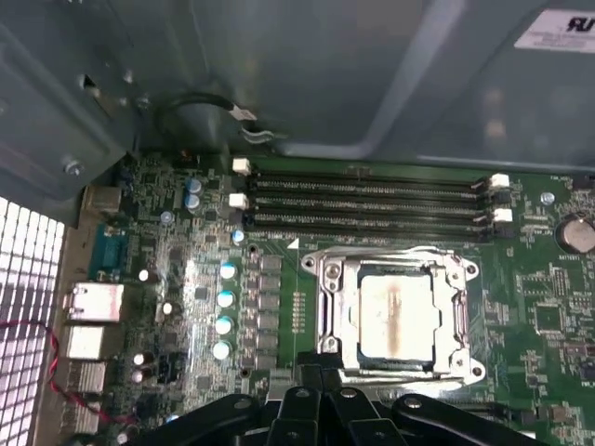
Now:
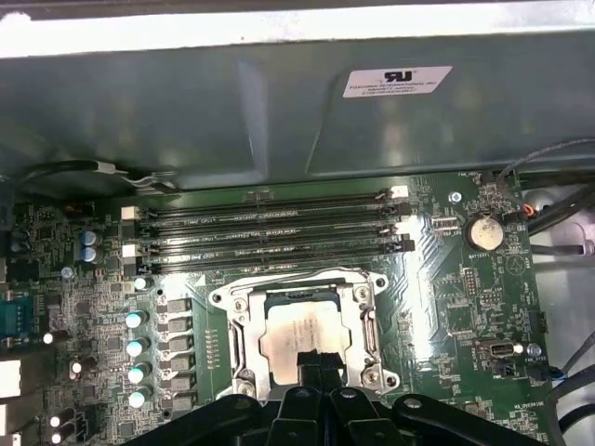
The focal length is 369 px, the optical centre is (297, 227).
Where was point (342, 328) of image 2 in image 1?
[433, 308]
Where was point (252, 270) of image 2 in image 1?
[346, 240]
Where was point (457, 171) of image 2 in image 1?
[550, 174]
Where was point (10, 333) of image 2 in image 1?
[107, 266]
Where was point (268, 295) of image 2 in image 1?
[361, 265]
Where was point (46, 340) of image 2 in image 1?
[141, 277]
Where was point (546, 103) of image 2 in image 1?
out of view
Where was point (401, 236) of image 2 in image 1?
[497, 225]
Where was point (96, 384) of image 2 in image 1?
[178, 332]
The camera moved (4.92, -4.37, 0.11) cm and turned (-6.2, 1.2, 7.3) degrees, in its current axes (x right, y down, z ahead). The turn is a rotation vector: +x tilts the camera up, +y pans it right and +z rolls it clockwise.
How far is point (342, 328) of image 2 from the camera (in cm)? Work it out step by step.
In image 1: (433, 308)
Lens distortion: small
Corrected for the turn = (433, 308) rotated by (6.2, -1.2, -7.3) degrees = (429, 250)
Disparity in x = 429 - 342 = 87 px
Pixels from centre = 429 - 297 = 132 px
Depth = (focal length * move right - pixels from centre * move ahead) / disparity = (369 * 4.92 - 132 * 0.11) / 87 = (1815.48 - 14.52) / 87 = 1800.96 / 87 = 20.7 cm
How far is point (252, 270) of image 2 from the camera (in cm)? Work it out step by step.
In image 1: (346, 240)
Lens distortion: small
Corrected for the turn = (346, 240) rotated by (6.2, -1.2, -7.3) degrees = (337, 194)
Disparity in x = 337 - 252 = 85 px
Pixels from centre = 337 - 297 = 40 px
Depth = (focal length * move right - pixels from centre * move ahead) / disparity = (369 * 4.92 - 40 * 0.11) / 85 = (1815.48 - 4.4) / 85 = 1811.08 / 85 = 21.3 cm
